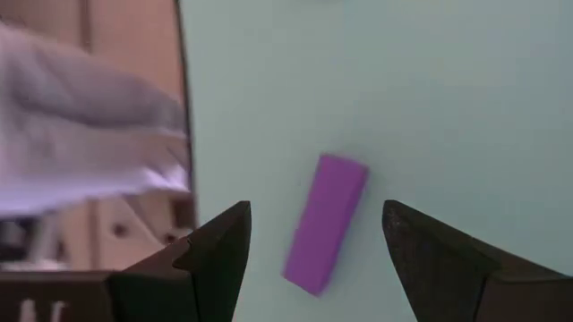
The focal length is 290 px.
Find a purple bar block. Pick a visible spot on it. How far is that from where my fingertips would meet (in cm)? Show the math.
Where the fingertips would meet: at (315, 212), depth ≈ 10.9 cm
Purple bar block: at (327, 220), depth ≈ 16.2 cm
Forward = object depth - fingertip depth = 16.2 - 10.9 = 5.3 cm
Right of the fingertips ≈ 1.2 cm
Down from the fingertips ≈ 1.4 cm
Straight-line distance = √(forward² + right² + down²) = √(5.3² + 1.2² + 1.4²) = 5.6 cm
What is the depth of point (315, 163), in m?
0.174
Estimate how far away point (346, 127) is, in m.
0.166
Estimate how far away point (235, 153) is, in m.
0.204
